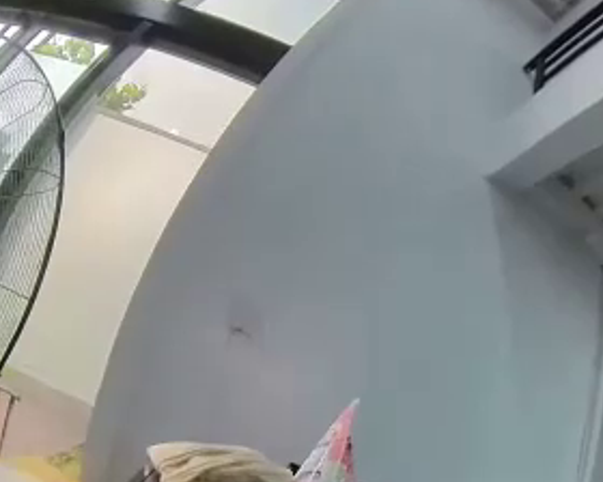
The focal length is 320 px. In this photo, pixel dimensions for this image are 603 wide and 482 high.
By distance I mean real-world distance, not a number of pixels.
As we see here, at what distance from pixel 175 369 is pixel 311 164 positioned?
0.905m

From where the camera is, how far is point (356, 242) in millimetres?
1301

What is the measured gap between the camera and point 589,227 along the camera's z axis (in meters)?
1.496

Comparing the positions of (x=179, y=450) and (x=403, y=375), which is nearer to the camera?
(x=179, y=450)

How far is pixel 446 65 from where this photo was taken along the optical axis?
180.4cm

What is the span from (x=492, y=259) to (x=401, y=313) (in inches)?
23.03

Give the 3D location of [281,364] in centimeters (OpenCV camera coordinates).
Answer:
(-8.6, 41.5, 109.4)

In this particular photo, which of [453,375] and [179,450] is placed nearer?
[179,450]

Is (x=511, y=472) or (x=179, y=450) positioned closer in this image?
(x=179, y=450)

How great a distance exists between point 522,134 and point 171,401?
1892 millimetres

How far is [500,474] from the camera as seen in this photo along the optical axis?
3.265ft

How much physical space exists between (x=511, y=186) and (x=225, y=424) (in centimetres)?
173.5

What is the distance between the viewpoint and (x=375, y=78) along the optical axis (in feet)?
5.367

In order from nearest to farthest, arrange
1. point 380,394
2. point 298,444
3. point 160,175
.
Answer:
point 298,444
point 380,394
point 160,175

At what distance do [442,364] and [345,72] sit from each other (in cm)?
145.1

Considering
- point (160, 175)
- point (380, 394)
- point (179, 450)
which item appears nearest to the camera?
point (179, 450)

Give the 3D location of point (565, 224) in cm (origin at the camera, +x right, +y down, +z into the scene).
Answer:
(153.4, -20.4, 156.6)

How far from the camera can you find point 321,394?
3.510 ft

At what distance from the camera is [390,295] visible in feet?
4.068

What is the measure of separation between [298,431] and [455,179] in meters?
1.334

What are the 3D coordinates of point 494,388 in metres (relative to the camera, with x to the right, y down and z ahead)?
(0.836, 0.636, 1.154)

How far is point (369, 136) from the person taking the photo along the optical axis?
149.3 centimetres

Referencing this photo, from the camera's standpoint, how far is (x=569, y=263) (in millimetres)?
1497
